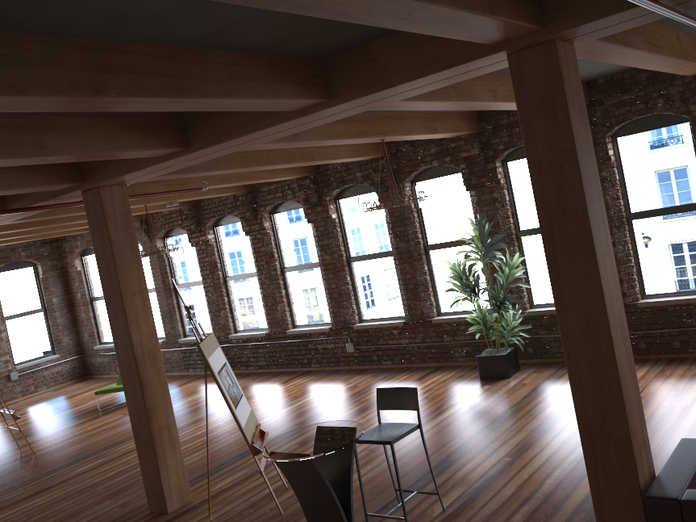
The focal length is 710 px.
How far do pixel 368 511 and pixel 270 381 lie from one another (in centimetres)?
609

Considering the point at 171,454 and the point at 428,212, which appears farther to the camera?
the point at 428,212

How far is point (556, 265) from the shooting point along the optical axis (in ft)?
13.1

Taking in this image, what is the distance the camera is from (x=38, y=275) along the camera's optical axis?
1581 cm

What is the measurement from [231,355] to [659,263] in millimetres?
7702

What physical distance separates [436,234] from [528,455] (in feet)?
14.7

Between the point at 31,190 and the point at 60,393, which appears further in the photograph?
the point at 60,393

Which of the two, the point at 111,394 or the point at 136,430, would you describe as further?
the point at 111,394

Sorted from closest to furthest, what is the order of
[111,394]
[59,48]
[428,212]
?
[59,48] < [428,212] < [111,394]

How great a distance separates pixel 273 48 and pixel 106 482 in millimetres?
5924

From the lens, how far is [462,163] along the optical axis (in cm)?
954

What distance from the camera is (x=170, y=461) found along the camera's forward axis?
6.81m

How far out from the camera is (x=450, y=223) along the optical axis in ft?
33.1

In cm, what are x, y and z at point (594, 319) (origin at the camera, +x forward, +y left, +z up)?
(391, -136, -32)

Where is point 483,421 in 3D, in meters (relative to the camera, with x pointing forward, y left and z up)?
(7.47, -1.41, -1.67)

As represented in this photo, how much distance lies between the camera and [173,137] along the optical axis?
5417mm

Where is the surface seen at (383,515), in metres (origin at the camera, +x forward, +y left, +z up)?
(5.33, -0.26, -1.88)

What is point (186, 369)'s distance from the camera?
14.0 m

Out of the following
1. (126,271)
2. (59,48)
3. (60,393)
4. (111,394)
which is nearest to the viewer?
(59,48)

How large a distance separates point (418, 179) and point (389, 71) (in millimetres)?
5990

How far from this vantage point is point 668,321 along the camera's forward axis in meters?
8.29

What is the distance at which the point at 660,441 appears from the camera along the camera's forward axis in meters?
5.98

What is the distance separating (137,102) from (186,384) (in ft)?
33.1
